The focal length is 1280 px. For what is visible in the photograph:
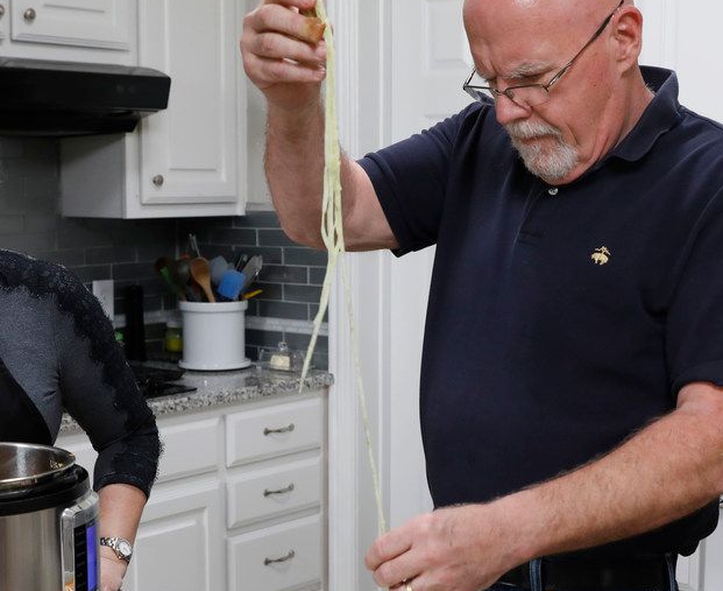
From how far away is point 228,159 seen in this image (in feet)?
13.4

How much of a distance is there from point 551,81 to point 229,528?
2303 millimetres

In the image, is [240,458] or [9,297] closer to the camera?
[9,297]

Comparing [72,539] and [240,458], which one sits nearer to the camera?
[72,539]

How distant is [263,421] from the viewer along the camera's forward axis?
3.75 m

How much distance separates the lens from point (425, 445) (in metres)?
1.92

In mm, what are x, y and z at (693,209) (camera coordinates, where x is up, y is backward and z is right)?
(110, -1682, 426)

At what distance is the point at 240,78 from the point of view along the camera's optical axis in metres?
4.09

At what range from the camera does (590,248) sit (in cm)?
173

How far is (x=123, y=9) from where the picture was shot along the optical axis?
372 centimetres

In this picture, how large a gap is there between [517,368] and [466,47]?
7.11 feet

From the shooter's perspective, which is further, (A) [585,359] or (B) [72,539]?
(A) [585,359]

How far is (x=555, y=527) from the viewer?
1.45m

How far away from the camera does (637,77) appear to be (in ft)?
5.91

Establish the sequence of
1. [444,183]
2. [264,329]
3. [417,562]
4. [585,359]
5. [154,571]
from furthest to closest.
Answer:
[264,329] > [154,571] > [444,183] > [585,359] > [417,562]

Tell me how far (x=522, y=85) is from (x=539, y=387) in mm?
400

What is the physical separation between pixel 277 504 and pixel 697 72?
175 cm

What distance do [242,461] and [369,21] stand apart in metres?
1.38

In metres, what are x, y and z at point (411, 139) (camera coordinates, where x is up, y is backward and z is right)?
(0.25, -2.04, 0.08)

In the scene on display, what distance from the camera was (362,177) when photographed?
2001 millimetres

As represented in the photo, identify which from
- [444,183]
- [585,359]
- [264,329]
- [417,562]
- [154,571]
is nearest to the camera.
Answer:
[417,562]

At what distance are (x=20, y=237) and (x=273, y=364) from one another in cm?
88

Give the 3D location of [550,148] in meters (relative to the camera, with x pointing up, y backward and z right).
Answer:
(0.20, -1.74, 0.25)
